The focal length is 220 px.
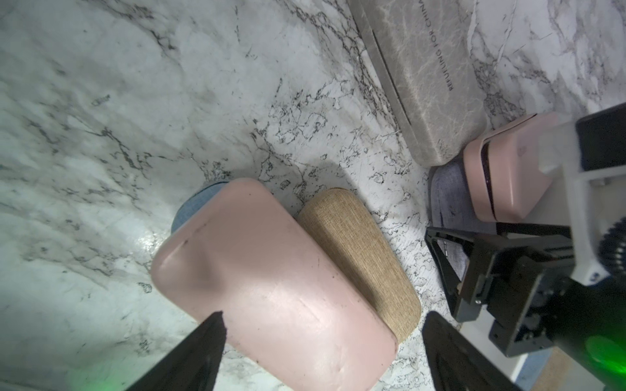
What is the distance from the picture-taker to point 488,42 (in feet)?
0.747

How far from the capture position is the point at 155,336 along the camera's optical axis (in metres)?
0.165

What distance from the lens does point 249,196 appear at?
0.109 m

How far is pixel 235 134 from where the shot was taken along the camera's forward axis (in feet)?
0.536

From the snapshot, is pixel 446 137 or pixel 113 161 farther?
pixel 446 137

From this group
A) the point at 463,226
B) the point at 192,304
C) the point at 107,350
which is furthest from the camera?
the point at 463,226

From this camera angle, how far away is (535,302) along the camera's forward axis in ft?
0.404

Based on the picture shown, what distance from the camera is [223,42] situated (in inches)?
6.00

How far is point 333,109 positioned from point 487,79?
183 mm

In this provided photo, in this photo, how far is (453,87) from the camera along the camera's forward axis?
18.0 cm

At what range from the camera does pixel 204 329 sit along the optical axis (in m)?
0.081

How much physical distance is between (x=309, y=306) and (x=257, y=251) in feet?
0.147

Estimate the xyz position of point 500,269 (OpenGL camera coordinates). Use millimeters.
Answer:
(110, -40, -133)

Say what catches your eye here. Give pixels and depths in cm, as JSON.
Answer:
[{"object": "pink case", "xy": [508, 169], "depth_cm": 16.4}]

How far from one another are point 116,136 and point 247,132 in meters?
0.081

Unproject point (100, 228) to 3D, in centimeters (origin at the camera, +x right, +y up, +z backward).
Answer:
(-14.6, -1.8, -14.5)

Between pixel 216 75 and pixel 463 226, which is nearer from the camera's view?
pixel 216 75

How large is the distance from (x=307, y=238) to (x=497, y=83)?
271 mm
